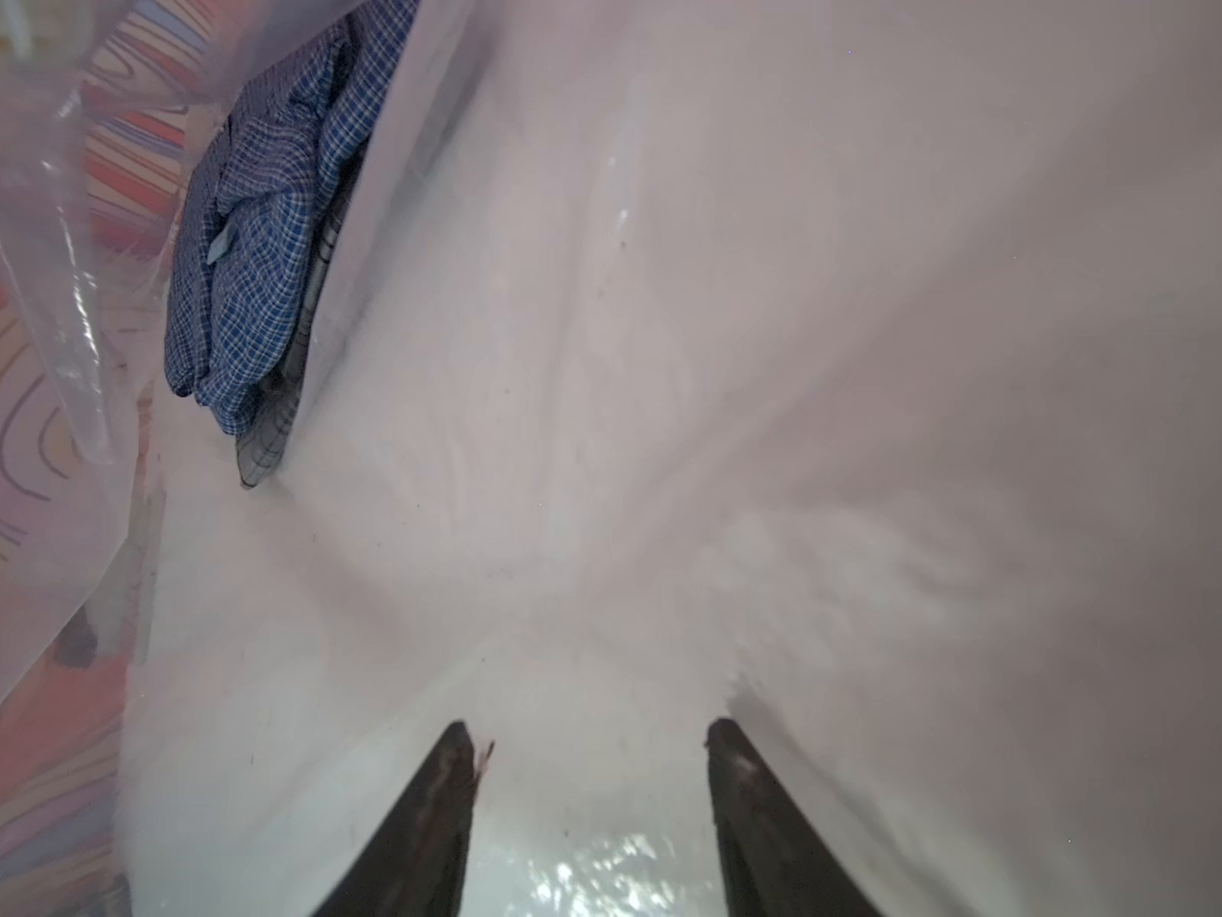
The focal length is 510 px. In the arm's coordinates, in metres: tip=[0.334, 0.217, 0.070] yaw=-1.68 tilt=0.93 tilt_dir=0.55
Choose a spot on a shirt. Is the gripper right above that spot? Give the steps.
Shirt: pixel (251, 238)
Where the gripper would land: (732, 700)
Gap right in the image ≈ -0.270 m
Gap up in the image ≈ 0.216 m
Image right, in the arm's axes = (cos(yaw), sin(yaw)) = (cos(-1.68), sin(-1.68)) = (-0.109, -0.994)
Image up, in the arm's axes = (-sin(yaw), cos(yaw)) = (0.994, -0.109)
Move = gap right × image right + gap up × image up = -0.270 × (-0.109, -0.994) + 0.216 × (0.994, -0.109) = (0.244, 0.245) m
New position = tip + move = (0.334, 0.217) + (0.244, 0.245) = (0.578, 0.462) m
Distance to move = √(0.244² + 0.245²) = 0.346 m
Lined up (within 0.02 m)? 0.346 ≥ 0.02, so no
